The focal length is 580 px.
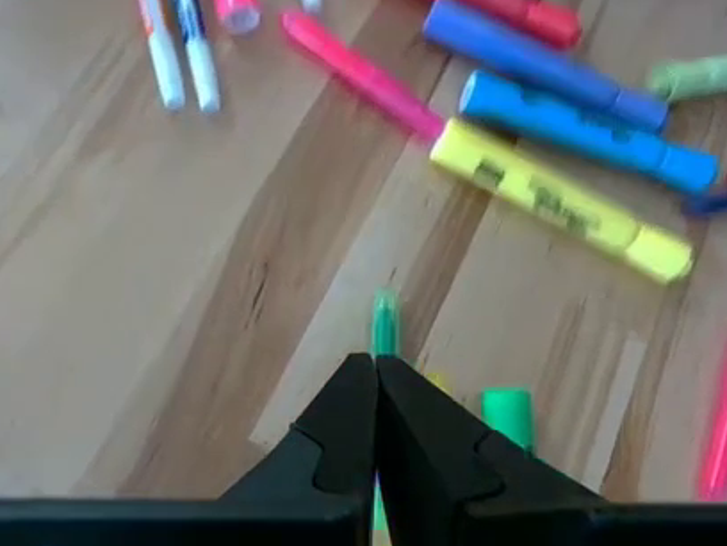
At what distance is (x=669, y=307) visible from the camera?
26.2 cm

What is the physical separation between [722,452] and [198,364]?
213 millimetres

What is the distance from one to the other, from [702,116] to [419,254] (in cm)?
17.0

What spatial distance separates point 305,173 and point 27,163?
109 mm

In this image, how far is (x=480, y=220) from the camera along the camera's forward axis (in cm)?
25.3

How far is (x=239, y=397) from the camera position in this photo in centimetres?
21.0

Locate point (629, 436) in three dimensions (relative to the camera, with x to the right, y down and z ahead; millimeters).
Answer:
(109, 67, 240)

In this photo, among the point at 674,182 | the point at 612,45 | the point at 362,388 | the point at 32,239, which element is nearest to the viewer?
the point at 362,388

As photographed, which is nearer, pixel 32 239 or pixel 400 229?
pixel 32 239

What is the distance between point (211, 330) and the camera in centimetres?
21.5

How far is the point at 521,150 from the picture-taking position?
0.879 feet

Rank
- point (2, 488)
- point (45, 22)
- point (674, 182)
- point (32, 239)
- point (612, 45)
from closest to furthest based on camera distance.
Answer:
point (2, 488) < point (32, 239) < point (45, 22) < point (674, 182) < point (612, 45)

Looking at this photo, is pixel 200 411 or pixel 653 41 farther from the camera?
pixel 653 41

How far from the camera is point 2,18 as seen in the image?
0.23 m

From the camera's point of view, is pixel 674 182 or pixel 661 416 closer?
pixel 661 416

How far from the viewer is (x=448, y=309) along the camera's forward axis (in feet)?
0.78

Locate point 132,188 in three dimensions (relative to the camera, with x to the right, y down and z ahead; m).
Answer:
(-0.091, -0.033, 0.224)

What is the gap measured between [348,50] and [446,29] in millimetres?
46

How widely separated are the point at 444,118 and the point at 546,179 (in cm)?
5.3

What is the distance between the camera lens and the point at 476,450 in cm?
6.9

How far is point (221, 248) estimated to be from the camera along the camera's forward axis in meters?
0.23

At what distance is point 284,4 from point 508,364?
7.37 inches

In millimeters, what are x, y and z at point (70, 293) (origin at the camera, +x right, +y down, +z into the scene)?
(-109, 8, 207)
